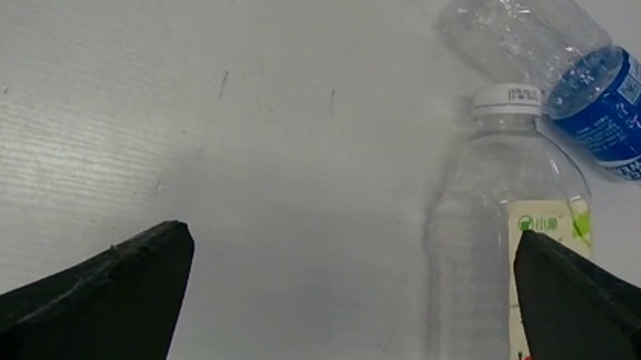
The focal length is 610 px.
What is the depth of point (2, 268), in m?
0.30
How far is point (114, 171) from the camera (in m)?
0.32
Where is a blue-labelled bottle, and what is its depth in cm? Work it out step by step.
Pixel: (509, 19)
Endpoints: (551, 121), (613, 43)
Span in the image = √((613 − 551)² + (121 − 43)²) = 100 px
Actual span ≈ 6.0 cm
Distance from the camera = focal length × actual span ÷ span in the image = 610 × 6.0 ÷ 100 = 36.6 cm
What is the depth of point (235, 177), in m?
0.34
